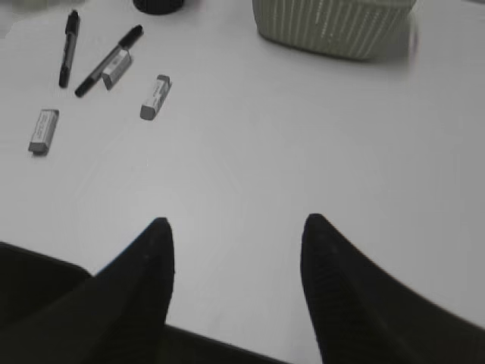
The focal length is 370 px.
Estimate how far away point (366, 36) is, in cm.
44.2
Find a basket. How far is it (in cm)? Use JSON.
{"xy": [334, 26], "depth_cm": 43.9}
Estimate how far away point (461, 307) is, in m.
0.32
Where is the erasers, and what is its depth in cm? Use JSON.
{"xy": [155, 98], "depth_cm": 41.5}
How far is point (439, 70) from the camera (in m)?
0.48
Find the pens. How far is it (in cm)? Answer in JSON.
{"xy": [67, 47], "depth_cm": 45.6}
